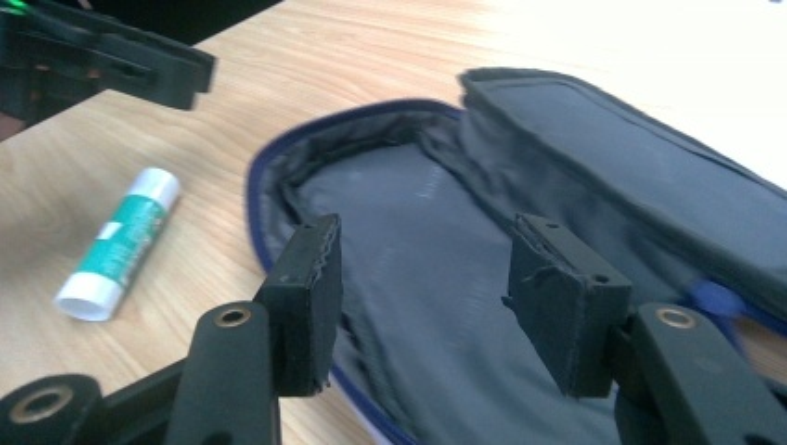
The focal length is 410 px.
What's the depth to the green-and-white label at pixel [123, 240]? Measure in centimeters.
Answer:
22.0 centimeters
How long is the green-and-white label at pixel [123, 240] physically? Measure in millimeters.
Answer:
98 millimeters
